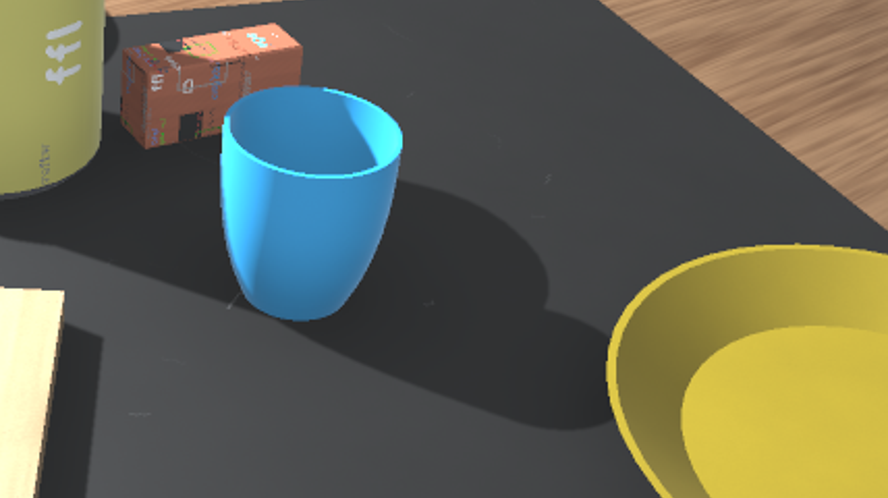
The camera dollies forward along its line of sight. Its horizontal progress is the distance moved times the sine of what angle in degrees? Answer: 56
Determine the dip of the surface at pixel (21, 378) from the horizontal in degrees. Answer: 0
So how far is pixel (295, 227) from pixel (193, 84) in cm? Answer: 10.8
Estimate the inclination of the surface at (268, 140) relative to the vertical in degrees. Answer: 3
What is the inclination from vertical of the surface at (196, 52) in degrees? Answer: 89
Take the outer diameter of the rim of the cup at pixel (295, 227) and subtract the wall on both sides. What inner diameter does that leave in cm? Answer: 4.6
